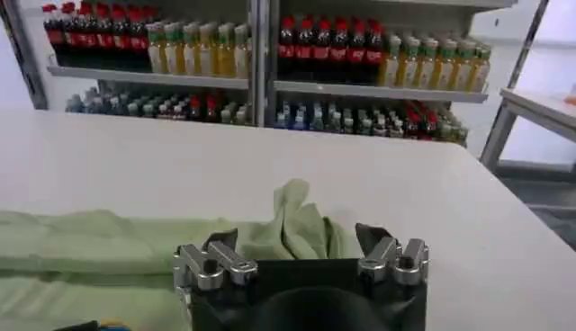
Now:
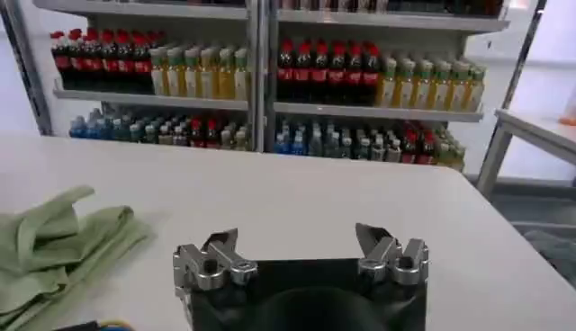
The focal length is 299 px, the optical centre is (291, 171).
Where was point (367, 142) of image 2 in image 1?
[369, 123]
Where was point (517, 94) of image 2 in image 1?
[523, 74]
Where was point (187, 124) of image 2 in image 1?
[186, 103]
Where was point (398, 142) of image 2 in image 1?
[400, 123]
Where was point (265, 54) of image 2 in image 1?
[266, 31]
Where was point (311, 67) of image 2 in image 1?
[313, 45]
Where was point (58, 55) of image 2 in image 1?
[51, 29]
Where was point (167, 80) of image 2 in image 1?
[165, 57]
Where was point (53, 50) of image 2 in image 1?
[46, 24]
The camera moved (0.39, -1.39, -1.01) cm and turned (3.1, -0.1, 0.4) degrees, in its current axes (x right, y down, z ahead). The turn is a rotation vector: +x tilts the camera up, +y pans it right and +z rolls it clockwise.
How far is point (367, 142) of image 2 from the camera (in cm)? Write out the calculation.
Same point in image 1: (369, 123)
Lens distortion: small
With the camera's turn undone = (369, 123) rotated by (-3.1, 0.1, -0.4) degrees = (369, 139)
Parallax in y = 139 − 142 = -3 px, too small to triangulate
Estimated depth ≈ 132.6 cm
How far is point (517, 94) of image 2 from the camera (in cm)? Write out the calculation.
Same point in image 1: (523, 74)
Lens distortion: small
With the camera's turn undone = (523, 74) rotated by (-3.1, 0.1, -0.4) degrees = (520, 90)
Parallax in y = 90 − 94 = -4 px, too small to triangulate
Estimated depth ≈ 181.2 cm
